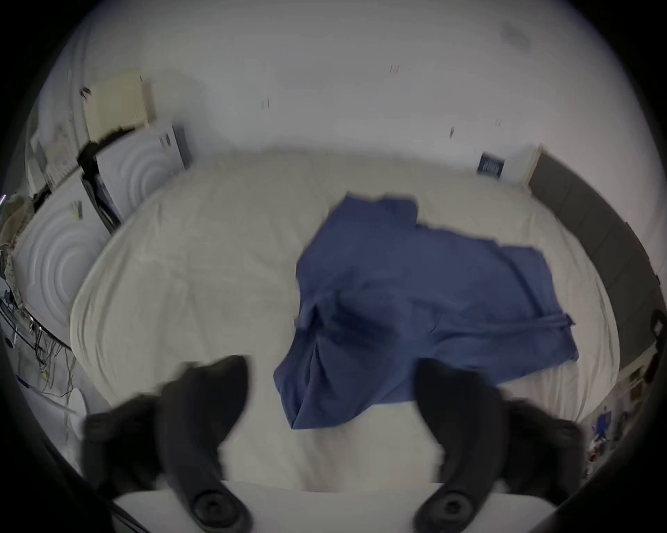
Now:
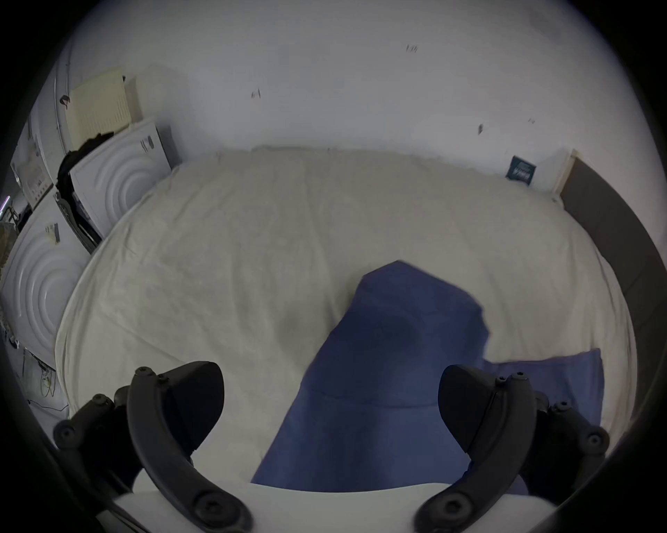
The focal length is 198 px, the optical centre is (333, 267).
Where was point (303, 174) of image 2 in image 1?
[309, 167]
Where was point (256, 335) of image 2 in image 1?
[291, 252]
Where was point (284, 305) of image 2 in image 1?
[308, 236]
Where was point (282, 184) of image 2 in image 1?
[294, 173]
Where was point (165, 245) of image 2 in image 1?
[203, 212]
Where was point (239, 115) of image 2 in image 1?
[249, 120]
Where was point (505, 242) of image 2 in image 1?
[461, 210]
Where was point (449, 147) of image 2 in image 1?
[425, 147]
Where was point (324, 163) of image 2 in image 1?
[324, 160]
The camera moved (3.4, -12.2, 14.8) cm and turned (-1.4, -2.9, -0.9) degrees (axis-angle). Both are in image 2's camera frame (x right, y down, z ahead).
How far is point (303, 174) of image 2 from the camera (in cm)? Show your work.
In image 1: (309, 167)
Lens distortion: too large to triangulate
Depth: about 49.5 cm
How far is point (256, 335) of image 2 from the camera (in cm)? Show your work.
In image 1: (291, 252)
Lens distortion: too large to triangulate
Depth: about 22.2 cm
